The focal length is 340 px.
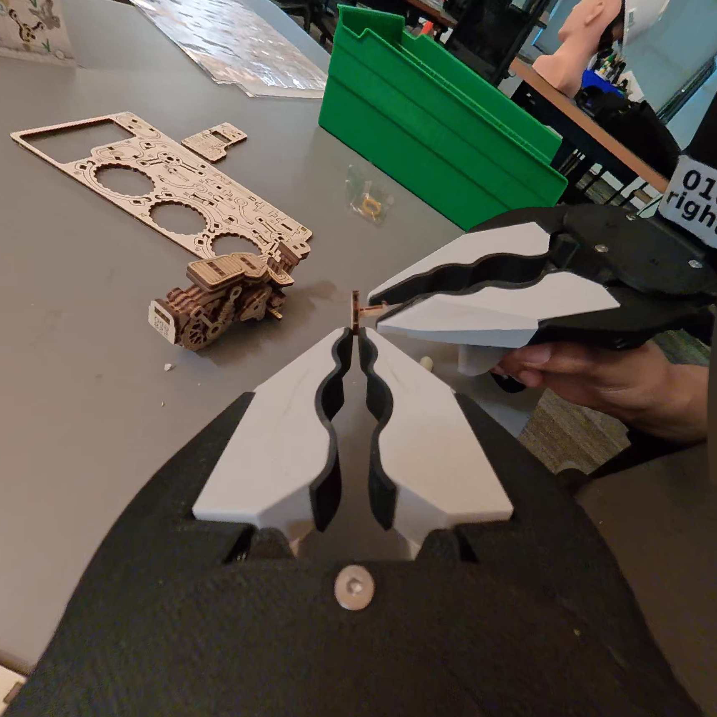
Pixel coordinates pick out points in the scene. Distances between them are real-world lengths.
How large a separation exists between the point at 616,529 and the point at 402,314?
0.613 ft

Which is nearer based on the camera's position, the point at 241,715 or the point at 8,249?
the point at 241,715

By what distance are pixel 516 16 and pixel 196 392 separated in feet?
11.29

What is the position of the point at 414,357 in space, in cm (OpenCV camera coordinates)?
(4.2, -0.1, 25.1)

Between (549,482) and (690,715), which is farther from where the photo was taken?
(549,482)

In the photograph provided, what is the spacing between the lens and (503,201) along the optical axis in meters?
0.37

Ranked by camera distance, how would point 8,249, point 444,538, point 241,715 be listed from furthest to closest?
point 8,249, point 444,538, point 241,715

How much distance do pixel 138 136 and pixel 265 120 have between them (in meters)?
0.15

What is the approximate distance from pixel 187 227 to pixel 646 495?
1.104 ft

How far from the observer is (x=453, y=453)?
76mm

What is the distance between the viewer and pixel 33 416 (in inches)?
5.34

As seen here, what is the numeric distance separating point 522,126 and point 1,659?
65.7 cm

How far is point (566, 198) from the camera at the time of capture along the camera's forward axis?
83.13 inches

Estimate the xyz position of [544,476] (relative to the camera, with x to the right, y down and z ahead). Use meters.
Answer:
(0.040, 0.025, 0.071)

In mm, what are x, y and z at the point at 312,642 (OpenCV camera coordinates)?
(-6, 38, 45)

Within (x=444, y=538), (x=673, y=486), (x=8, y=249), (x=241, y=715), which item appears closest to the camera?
(x=241, y=715)

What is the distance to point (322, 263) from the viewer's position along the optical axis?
265mm

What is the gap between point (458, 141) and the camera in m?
0.35

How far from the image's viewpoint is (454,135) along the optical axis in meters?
0.35

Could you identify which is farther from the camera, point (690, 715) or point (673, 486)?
point (673, 486)

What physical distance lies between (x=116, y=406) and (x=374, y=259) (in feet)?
0.73

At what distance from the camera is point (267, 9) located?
1.825 ft

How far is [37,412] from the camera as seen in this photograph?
13.7 centimetres
